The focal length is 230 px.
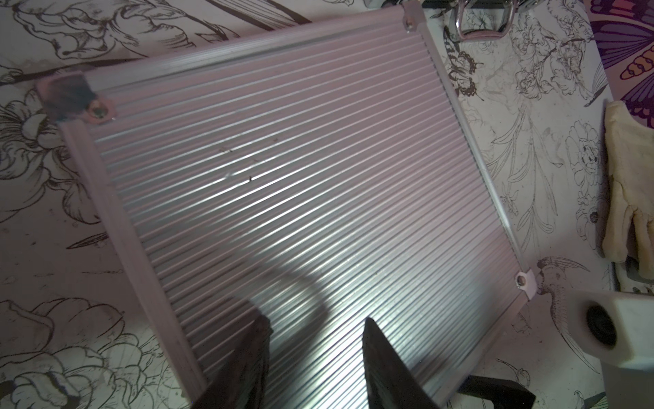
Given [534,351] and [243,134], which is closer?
[243,134]

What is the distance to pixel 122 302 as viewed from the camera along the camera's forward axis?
0.427 ft

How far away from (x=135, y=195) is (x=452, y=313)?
168 millimetres

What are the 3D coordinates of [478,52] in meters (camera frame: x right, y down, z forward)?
(0.193, -0.164, 0.271)

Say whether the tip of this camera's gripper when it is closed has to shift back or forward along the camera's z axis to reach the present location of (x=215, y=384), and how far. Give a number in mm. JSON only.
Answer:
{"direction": "back", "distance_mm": 35}

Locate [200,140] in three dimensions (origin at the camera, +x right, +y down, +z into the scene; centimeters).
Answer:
(-4.8, -2.3, 9.5)

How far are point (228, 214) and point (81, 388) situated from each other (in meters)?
0.13

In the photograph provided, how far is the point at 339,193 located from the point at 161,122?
8.1cm

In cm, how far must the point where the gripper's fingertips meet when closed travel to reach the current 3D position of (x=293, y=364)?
1.9

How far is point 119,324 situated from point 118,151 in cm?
10.1

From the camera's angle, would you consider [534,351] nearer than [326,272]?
No

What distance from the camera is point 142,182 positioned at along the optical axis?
0.09 m

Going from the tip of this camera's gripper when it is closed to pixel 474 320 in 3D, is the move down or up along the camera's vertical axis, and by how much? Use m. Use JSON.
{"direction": "down", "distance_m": 0.020}

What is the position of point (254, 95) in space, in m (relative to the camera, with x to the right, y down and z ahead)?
(-0.029, -0.045, 0.106)

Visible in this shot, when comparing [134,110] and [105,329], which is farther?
[105,329]

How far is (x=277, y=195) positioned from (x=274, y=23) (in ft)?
0.50

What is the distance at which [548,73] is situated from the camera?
32.0 cm

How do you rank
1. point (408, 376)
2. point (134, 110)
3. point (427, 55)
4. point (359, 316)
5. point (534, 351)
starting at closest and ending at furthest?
point (408, 376) → point (134, 110) → point (359, 316) → point (427, 55) → point (534, 351)

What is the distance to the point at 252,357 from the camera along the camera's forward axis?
0.07 metres

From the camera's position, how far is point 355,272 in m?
0.11

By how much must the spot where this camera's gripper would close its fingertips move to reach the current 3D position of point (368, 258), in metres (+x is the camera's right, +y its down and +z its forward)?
(0.026, -0.022, 0.022)

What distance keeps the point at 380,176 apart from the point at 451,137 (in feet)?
0.21

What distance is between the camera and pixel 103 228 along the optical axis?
131 mm

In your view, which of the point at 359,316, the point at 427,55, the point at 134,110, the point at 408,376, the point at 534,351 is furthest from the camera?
the point at 534,351

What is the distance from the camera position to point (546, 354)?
0.25 m

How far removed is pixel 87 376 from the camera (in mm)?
121

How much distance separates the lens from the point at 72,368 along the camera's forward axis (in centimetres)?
12.0
